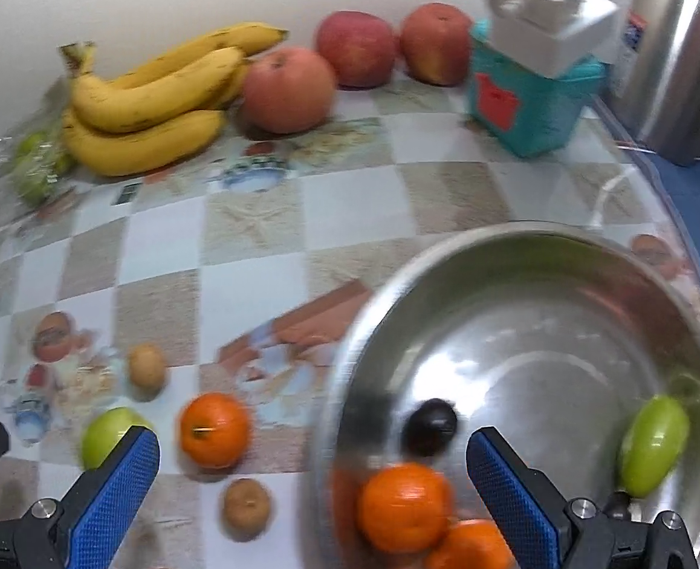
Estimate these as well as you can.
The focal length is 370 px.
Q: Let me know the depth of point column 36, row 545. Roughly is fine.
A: 4cm
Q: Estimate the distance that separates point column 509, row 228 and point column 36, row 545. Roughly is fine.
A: 22cm
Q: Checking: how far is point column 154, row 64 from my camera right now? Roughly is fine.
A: 25cm
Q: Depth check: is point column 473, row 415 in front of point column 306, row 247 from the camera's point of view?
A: yes
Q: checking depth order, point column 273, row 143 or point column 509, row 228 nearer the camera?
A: point column 509, row 228
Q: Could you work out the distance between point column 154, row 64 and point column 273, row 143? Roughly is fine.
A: 14cm
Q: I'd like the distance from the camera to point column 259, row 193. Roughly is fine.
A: 24cm
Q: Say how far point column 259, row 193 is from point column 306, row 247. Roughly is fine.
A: 6cm
